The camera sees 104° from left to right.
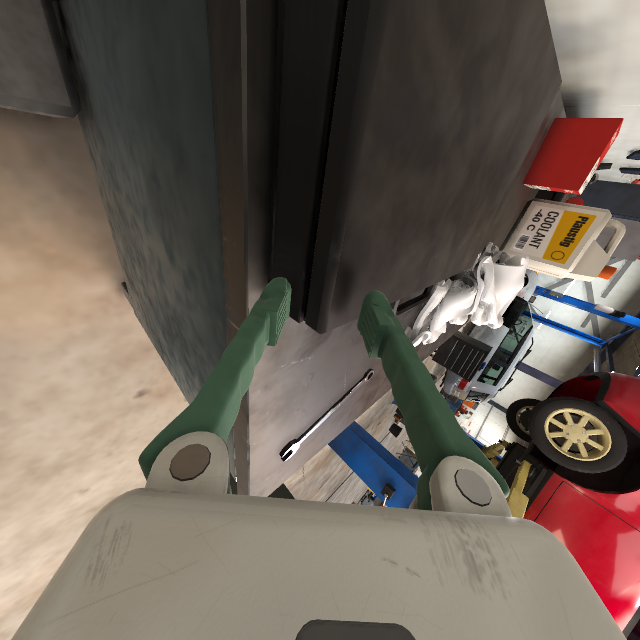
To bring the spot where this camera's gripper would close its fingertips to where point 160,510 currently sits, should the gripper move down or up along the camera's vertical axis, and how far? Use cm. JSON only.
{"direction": "down", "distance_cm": 4.6}

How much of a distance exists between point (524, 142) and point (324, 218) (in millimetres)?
326

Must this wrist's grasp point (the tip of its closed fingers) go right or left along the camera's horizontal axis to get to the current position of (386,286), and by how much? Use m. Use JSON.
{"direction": "right", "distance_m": 0.055}

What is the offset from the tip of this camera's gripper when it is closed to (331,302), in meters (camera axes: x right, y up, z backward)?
(0.004, 0.002, 0.005)

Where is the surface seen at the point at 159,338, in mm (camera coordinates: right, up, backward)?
(-374, -43, -576)

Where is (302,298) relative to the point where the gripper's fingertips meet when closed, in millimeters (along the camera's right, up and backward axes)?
(-17, 6, -10)

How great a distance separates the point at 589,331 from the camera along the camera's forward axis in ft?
38.82

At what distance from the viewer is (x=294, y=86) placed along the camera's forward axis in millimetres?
137

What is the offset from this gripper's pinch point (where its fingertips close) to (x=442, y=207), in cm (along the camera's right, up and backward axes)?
(10.7, 9.2, -4.7)

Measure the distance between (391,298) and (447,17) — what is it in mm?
175

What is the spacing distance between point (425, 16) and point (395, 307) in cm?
20.8

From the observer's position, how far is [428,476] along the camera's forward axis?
77 millimetres

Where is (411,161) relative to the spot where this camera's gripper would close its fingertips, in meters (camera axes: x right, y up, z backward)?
(0.055, 0.092, 0.017)

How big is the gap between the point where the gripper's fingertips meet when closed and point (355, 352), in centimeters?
25.2

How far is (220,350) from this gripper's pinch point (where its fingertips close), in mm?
174

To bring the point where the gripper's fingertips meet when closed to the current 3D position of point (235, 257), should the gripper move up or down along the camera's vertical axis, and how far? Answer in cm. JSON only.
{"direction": "up", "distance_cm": 4.1}

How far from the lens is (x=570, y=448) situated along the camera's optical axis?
1952 millimetres

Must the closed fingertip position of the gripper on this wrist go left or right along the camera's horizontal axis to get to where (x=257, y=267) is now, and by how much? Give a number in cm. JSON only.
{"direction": "left", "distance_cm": 5.4}

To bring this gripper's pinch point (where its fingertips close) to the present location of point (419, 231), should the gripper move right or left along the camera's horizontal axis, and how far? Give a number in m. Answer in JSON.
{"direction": "right", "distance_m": 0.082}

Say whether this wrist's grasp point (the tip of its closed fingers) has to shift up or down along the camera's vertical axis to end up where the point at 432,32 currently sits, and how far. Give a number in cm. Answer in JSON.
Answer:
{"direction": "up", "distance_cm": 13.3}
